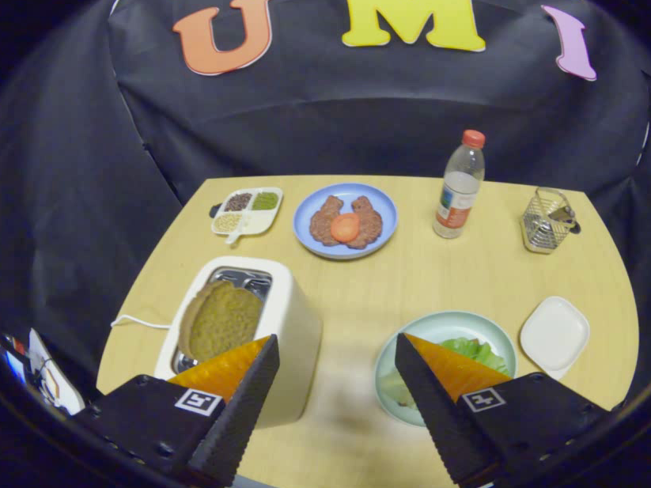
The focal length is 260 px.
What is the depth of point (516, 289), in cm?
35.4
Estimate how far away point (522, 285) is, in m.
0.36
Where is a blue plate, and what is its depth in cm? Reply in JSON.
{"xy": [346, 191], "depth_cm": 55.4}
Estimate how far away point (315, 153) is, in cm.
69.9
